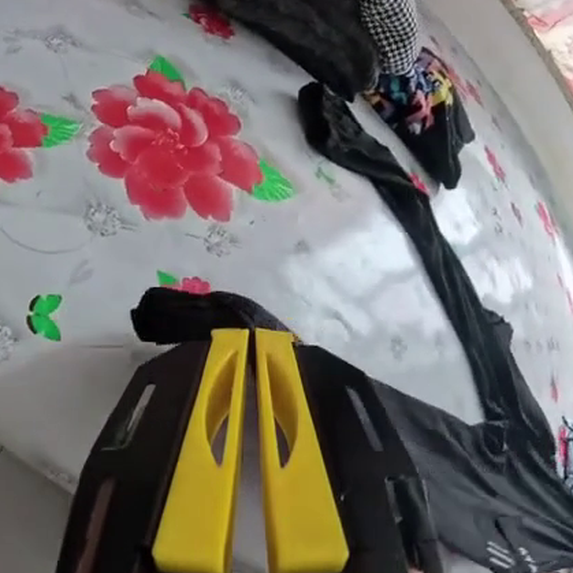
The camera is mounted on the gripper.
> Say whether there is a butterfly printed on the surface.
Yes, a butterfly is printed on the surface.
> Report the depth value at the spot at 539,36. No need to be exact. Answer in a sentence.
I'd estimate 144 cm.
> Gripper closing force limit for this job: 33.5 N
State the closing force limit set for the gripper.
33.5 N
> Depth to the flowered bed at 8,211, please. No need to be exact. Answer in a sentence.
It's about 28 cm away.
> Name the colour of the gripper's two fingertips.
The gripper's fingertips are yellow.
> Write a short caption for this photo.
Gripper over dark clothing on a floral surface
